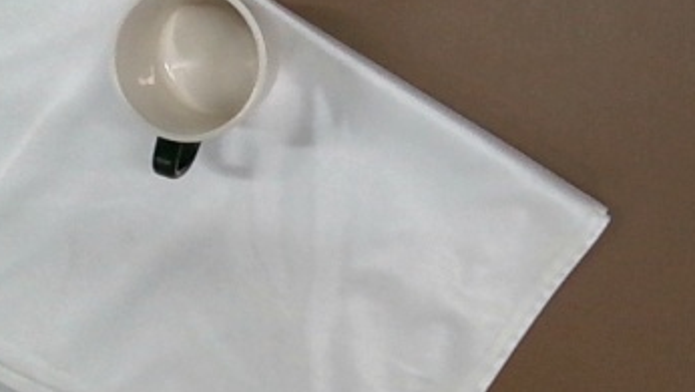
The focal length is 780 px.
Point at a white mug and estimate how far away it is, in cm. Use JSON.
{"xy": [189, 57], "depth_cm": 53.5}
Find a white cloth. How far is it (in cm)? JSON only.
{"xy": [17, 189], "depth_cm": 55.4}
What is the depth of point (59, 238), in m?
0.56
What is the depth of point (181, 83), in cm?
53.9
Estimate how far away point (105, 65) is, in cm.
53.9
